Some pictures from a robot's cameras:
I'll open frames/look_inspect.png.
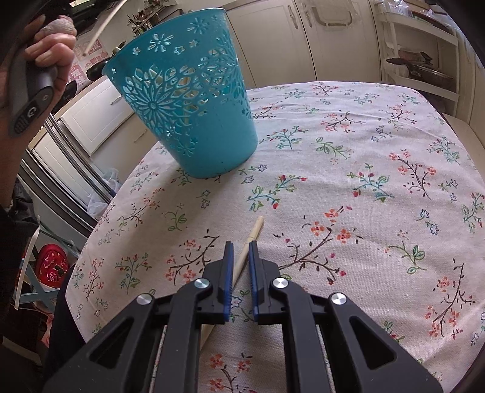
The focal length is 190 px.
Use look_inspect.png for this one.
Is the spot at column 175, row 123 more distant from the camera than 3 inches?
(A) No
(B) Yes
B
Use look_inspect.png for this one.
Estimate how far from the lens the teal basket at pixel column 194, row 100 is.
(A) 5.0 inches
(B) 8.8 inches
A
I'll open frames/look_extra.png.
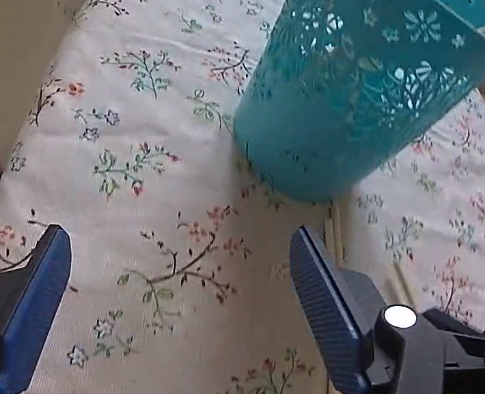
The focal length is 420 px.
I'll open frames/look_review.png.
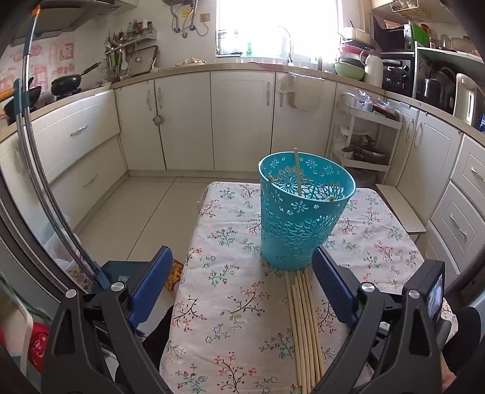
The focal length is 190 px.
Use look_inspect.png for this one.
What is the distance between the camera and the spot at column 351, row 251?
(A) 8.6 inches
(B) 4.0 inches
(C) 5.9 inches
B
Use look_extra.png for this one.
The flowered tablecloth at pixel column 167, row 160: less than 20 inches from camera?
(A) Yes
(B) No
A
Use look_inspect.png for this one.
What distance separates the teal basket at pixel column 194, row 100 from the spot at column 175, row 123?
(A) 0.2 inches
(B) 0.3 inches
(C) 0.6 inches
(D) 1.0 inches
D
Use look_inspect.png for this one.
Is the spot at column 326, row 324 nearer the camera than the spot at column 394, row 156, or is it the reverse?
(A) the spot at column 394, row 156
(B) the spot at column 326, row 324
B
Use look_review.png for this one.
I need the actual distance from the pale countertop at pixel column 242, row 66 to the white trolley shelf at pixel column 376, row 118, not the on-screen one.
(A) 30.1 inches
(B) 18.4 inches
A
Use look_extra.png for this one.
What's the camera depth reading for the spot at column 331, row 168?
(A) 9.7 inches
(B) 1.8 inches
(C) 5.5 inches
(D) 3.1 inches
A
